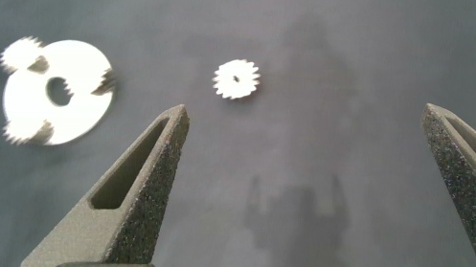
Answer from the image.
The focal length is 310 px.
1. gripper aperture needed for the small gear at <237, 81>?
Approx. 6 centimeters.
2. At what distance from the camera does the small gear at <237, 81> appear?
Approx. 40 centimeters.
